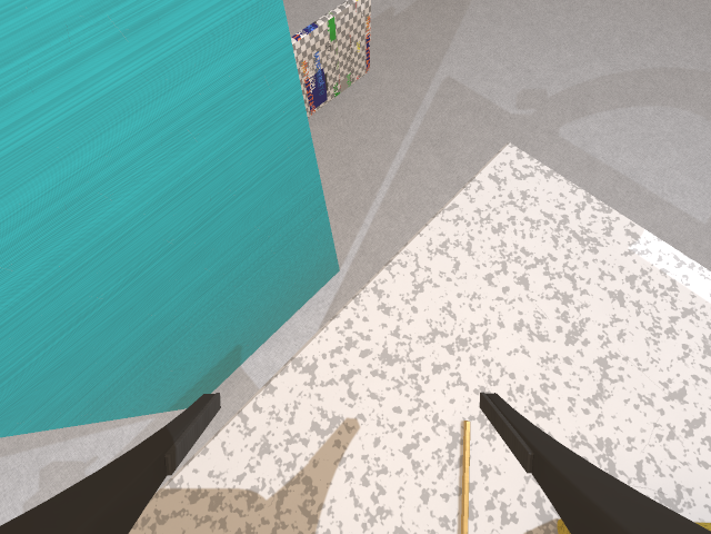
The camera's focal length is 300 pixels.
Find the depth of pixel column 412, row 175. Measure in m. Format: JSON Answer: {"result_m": 1.300}
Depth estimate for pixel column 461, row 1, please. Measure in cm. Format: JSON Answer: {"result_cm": 169.8}
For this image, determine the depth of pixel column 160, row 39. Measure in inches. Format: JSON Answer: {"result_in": 11.0}
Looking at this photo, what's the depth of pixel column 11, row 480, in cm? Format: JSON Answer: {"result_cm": 94.0}
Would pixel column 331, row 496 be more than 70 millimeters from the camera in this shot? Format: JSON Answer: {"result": true}
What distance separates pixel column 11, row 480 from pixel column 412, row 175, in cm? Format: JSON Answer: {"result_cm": 171.3}
